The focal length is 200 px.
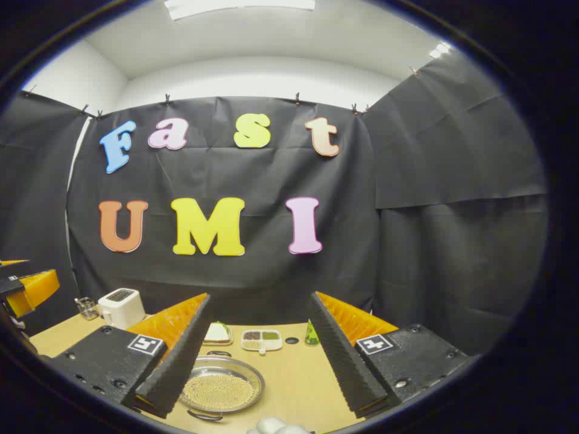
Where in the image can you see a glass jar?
(83, 307)

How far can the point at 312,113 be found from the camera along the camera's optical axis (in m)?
1.008

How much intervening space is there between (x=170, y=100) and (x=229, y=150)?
1.881 ft

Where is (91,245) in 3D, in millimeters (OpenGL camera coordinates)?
(-895, -144, -530)

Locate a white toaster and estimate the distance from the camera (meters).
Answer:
(122, 305), 0.447 meters

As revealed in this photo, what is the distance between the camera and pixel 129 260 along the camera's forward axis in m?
0.645

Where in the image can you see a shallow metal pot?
[221, 386]

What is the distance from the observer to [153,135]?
0.753 m

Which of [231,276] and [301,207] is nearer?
[231,276]

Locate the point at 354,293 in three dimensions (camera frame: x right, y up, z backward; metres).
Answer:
(0.377, -0.468, -0.958)

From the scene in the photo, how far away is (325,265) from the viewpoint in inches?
37.11

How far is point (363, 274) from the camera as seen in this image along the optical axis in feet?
3.184

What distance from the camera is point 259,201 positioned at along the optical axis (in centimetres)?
90.2

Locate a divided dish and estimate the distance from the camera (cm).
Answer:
(262, 339), 60.7 cm

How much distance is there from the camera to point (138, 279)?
0.655m

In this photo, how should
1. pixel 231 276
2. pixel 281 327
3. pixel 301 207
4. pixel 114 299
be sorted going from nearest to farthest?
pixel 114 299
pixel 281 327
pixel 231 276
pixel 301 207

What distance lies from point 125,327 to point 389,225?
52.06 inches

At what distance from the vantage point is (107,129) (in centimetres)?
58.0

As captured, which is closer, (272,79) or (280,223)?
(280,223)

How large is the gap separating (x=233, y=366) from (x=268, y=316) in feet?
1.554

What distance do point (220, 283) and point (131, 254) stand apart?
460mm
